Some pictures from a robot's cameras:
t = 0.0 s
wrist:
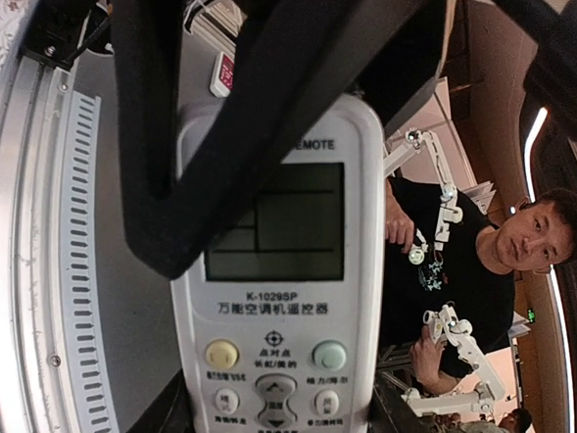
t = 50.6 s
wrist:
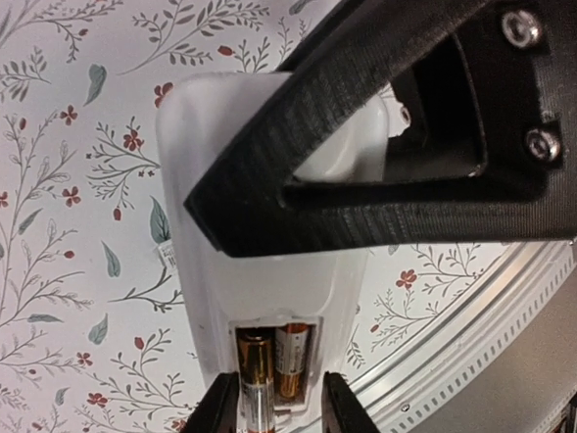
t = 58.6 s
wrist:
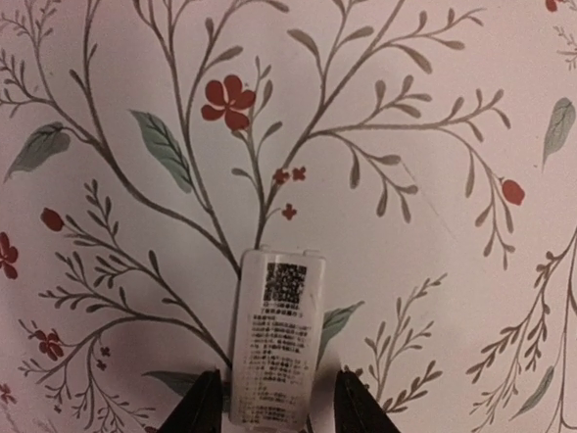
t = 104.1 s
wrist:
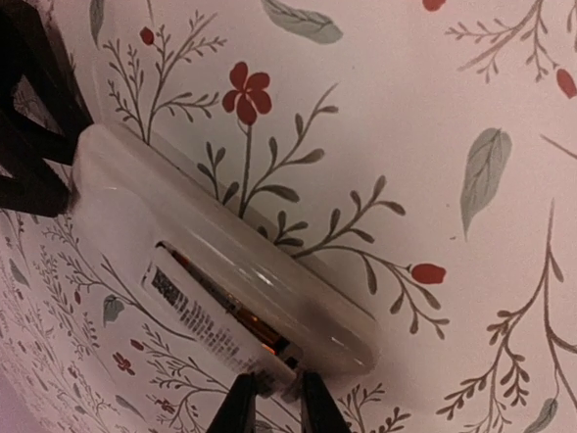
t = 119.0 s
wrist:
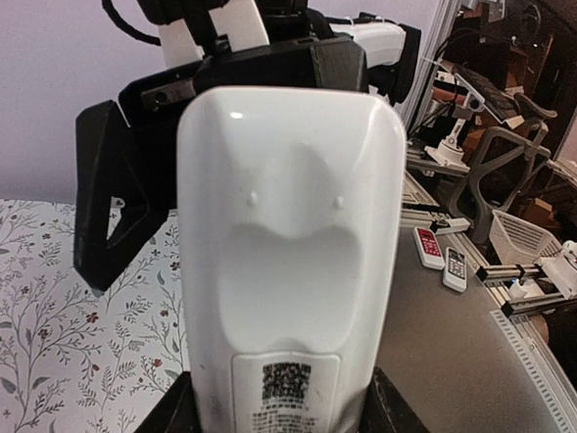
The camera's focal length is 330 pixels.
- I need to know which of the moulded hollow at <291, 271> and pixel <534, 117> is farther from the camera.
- Pixel <534, 117>
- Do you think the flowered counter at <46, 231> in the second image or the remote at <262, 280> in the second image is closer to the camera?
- The remote
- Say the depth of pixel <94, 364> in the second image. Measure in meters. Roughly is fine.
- Around 0.2 meters
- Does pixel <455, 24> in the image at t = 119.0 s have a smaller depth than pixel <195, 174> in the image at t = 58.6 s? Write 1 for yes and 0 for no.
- 0
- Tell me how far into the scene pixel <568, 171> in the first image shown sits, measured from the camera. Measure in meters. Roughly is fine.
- Around 3.0 meters
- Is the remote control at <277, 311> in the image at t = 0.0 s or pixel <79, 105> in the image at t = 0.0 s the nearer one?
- The remote control at <277, 311> in the image at t = 0.0 s
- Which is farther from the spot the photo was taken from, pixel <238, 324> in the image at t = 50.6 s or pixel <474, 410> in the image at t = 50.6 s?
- Pixel <474, 410> in the image at t = 50.6 s
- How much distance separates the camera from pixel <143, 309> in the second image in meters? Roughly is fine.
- Around 0.2 meters
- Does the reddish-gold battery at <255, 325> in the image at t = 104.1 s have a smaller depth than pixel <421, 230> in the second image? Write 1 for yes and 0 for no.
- 0
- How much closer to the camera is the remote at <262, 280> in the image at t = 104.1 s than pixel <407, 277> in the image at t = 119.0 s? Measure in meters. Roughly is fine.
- 0.5 meters
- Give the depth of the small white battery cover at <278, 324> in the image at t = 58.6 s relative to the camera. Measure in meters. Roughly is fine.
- Around 0.1 meters
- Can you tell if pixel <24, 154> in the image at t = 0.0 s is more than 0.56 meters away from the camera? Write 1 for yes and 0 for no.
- 0
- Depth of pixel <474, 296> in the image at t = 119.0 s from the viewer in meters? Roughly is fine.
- Around 0.6 meters
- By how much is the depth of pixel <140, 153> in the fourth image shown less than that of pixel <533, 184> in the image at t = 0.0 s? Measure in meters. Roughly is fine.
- 3.5 meters
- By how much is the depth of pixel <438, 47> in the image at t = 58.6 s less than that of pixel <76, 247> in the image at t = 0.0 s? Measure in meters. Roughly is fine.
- 0.2 meters
